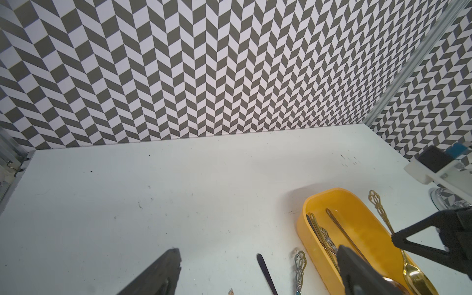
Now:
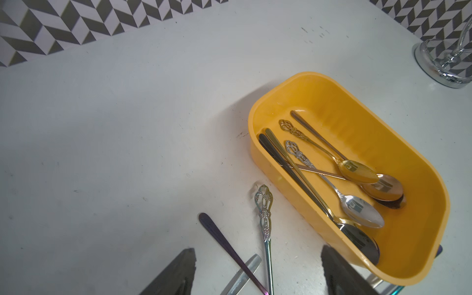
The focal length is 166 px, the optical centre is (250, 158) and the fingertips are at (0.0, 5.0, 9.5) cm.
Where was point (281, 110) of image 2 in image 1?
[320, 206]
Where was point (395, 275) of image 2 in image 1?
out of view
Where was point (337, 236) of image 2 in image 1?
out of view
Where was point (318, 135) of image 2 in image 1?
[343, 231]
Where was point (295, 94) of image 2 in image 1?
[331, 199]
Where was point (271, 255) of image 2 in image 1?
out of view
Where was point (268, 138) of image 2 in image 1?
[312, 219]
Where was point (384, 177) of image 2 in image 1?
[394, 281]
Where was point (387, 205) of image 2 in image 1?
out of view
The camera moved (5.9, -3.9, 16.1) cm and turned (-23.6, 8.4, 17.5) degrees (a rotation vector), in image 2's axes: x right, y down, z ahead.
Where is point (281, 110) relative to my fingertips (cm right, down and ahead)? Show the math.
Same point in image 1: (320, 206)
Lens distortion: small, but non-square pixels can throw off triangulation
Depth ≈ 28.2 cm
Right of the camera ≈ 5.3 cm
Down from the camera ≈ -7.7 cm
From the fingertips = (right, down, depth) − fingertips = (5.3, -7.7, 28.2) − (0.0, 5.0, 9.5) = (5.3, -12.7, 18.7) cm
Is that point where the fingertips would close? no
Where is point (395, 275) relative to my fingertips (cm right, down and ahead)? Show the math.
Same point in image 1: out of view, so can't triangulate
Depth ≈ 16.7 cm
Right of the camera ≈ 14.6 cm
Down from the camera ≈ 11.0 cm
From the fingertips = (right, down, depth) − fingertips = (14.6, 11.0, 16.7) − (0.0, 5.0, 9.5) = (14.6, 6.0, 7.2) cm
Is that point where the fingertips would close? no
